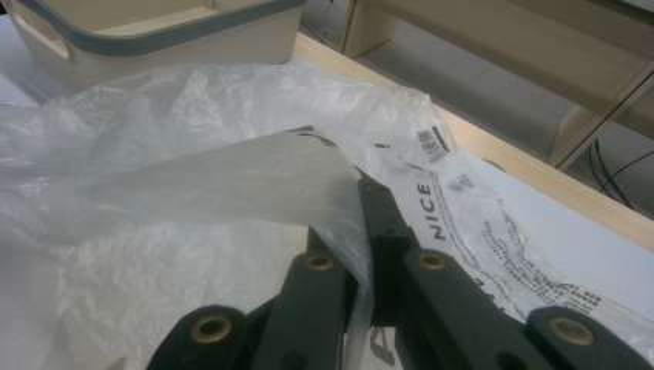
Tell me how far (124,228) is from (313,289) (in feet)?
0.731

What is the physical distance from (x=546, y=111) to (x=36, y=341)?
2.375 m

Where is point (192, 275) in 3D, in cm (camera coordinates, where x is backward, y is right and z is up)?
(-22.7, -9.1, -6.1)

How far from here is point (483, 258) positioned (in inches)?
10.36

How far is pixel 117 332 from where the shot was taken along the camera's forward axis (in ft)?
0.646

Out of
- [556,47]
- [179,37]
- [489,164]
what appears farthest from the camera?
[556,47]

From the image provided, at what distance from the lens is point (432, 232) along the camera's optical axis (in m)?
0.265

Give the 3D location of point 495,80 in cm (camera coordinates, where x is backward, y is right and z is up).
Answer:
(-211.9, 107.6, 66.2)

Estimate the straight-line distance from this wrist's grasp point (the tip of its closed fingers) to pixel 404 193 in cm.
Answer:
17.8

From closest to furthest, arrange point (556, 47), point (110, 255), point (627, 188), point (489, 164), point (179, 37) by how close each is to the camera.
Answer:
point (110, 255)
point (179, 37)
point (489, 164)
point (556, 47)
point (627, 188)

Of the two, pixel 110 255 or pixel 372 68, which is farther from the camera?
pixel 372 68

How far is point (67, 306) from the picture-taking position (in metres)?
0.202

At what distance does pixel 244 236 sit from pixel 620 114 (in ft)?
5.273

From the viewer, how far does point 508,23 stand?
134.9 centimetres

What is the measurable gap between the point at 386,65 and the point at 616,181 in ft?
4.225

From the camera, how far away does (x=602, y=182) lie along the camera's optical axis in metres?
1.541

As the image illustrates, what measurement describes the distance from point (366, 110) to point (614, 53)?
140.9 centimetres

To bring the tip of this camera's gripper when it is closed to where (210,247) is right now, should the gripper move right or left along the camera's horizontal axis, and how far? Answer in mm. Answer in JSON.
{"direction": "left", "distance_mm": 93}

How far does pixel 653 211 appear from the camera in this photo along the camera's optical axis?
4.813 feet

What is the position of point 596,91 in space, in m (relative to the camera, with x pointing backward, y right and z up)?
(-1.297, 1.051, 0.364)

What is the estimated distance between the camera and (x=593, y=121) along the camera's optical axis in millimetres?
1358

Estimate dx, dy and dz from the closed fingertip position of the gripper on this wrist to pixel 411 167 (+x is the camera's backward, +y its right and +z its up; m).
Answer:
(-0.188, 0.067, 0.022)

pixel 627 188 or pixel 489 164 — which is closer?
pixel 489 164

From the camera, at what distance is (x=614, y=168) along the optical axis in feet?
5.350

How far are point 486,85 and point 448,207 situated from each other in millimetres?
2073

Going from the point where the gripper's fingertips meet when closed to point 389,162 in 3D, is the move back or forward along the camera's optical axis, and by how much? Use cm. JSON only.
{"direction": "forward", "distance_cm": 18.4}

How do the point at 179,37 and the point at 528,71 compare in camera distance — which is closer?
the point at 179,37
